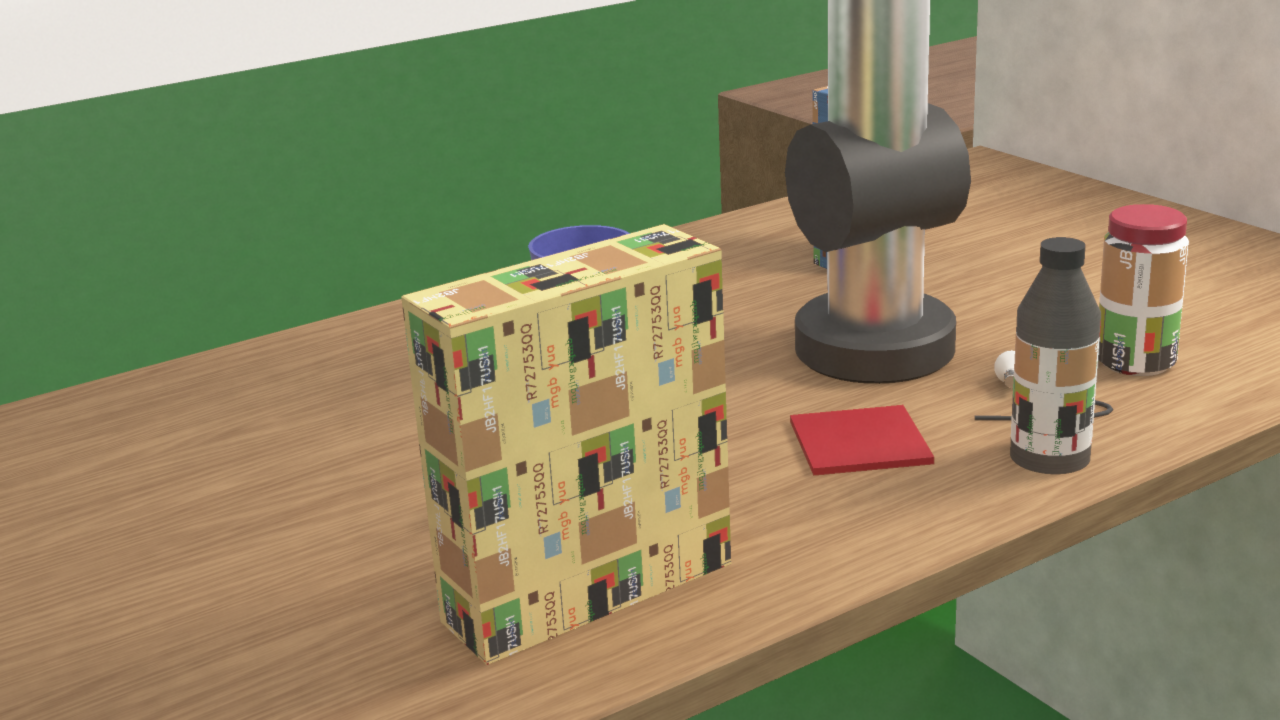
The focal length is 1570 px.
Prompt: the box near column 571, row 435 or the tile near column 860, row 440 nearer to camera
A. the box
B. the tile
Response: A

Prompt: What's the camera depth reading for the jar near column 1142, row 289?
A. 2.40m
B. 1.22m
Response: B

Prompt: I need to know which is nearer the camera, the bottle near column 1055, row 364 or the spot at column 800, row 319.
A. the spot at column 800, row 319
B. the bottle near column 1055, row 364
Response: B

